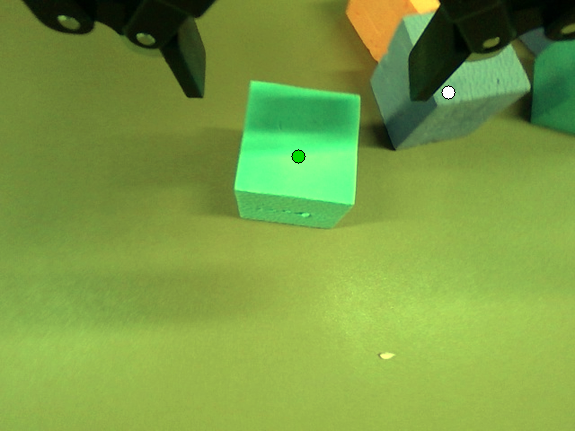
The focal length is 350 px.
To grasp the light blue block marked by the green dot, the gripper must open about 2.3 in.
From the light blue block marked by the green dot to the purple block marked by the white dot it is 3.7 in.
